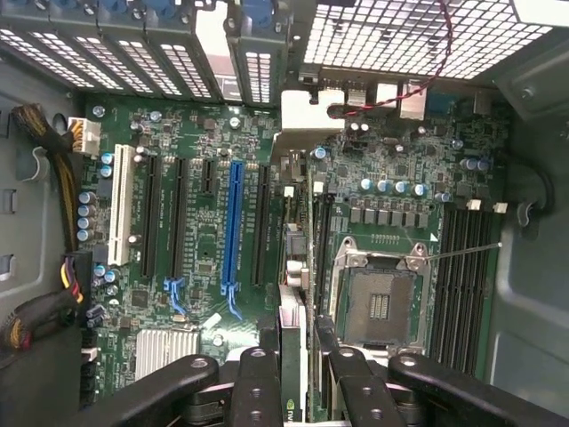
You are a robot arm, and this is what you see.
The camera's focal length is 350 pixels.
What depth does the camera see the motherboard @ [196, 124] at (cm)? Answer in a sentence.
The z-distance from the camera to the motherboard @ [196, 124] is 26.1cm.
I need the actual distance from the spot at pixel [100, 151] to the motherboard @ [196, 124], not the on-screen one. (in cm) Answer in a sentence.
Between the spot at pixel [100, 151] and the motherboard @ [196, 124], the distance is 7.4cm.
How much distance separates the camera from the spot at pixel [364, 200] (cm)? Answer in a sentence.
The spot at pixel [364, 200] is at a depth of 26.6cm.
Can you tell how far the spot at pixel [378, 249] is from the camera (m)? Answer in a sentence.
The spot at pixel [378, 249] sits 0.268m from the camera.
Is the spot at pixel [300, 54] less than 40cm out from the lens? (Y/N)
Y.
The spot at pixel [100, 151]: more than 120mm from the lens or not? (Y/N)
Y.
